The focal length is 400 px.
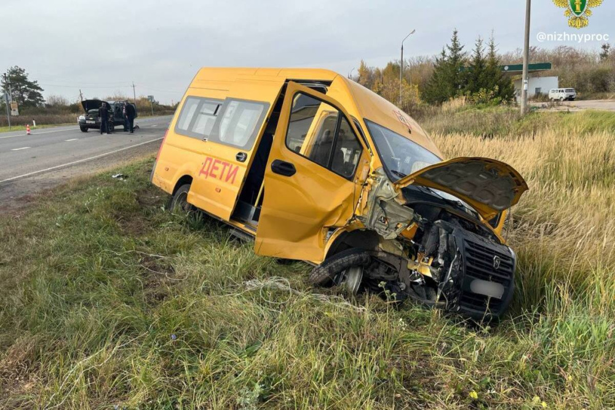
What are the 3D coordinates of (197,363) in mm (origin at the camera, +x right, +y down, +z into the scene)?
(-696, 1005, 2555)

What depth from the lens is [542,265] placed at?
394 centimetres

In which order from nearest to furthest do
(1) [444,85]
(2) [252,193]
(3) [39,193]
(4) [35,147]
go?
(2) [252,193] → (3) [39,193] → (4) [35,147] → (1) [444,85]

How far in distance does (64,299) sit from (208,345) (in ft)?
4.48

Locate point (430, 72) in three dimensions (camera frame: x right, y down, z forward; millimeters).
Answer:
(15986, -17308, 52531)

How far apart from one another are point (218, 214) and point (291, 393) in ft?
9.36

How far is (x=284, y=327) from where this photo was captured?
291cm

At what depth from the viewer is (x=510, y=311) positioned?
3656 mm

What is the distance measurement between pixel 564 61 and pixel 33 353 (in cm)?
6708

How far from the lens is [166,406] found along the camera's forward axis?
7.36 feet

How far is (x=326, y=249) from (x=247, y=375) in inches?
63.2

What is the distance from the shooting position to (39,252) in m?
4.20

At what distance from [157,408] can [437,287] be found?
2.24 metres

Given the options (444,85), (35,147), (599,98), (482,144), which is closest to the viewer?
(482,144)

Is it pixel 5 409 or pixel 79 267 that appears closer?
pixel 5 409

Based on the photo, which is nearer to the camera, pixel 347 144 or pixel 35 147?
pixel 347 144

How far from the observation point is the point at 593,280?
3545 mm

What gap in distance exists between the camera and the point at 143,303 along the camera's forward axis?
11.1 ft

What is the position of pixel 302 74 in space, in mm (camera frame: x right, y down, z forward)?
(-55, -1550, 4770)

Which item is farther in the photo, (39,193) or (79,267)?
(39,193)

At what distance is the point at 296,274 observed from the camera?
423 cm

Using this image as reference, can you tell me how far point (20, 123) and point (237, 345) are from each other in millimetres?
39657

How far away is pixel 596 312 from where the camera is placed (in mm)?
3135
